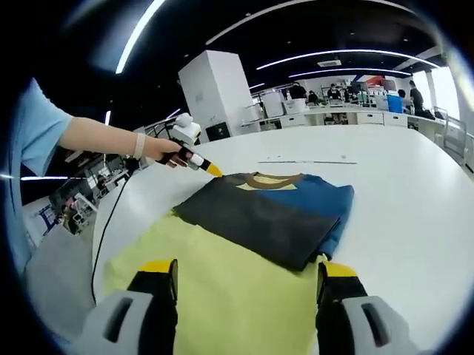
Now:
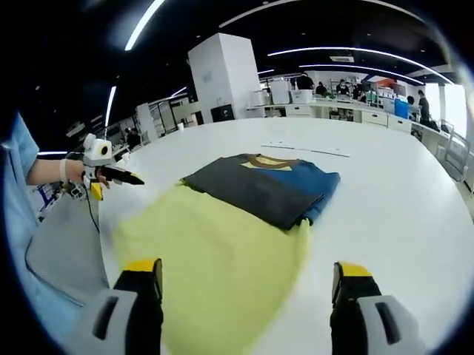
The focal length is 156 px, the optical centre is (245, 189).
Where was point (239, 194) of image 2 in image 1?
[236, 224]
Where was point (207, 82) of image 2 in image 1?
[199, 101]
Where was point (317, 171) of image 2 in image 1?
[326, 186]
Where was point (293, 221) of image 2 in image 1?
[306, 259]
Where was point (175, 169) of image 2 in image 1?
[168, 196]
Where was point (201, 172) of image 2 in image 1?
[192, 199]
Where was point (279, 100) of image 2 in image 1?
[273, 113]
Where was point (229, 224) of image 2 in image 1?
[225, 265]
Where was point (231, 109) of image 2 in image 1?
[226, 127]
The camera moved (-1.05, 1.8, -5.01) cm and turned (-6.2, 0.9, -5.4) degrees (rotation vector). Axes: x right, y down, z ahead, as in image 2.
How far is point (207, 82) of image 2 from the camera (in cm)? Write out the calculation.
In image 1: (199, 101)
Lens distortion: too large to triangulate
Depth by eye ≈ 247.8 cm
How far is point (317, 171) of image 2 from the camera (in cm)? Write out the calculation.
In image 1: (326, 186)
Lens distortion: too large to triangulate
Depth by eye ≈ 30.1 cm
